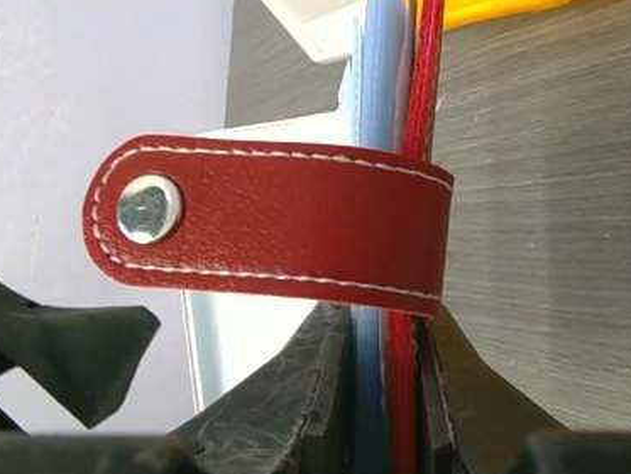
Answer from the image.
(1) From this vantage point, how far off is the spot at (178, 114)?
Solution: approximately 84.0 cm
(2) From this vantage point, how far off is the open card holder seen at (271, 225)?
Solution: approximately 9.9 cm
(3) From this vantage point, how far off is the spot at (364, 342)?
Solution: approximately 11.5 cm
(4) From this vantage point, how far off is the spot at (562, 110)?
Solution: approximately 29.9 cm
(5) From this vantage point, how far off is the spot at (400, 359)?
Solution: approximately 11.0 cm
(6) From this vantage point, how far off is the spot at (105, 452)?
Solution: approximately 3.6 cm
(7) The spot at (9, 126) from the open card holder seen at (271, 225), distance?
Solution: approximately 75.2 cm
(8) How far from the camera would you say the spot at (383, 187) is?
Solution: approximately 10.0 cm
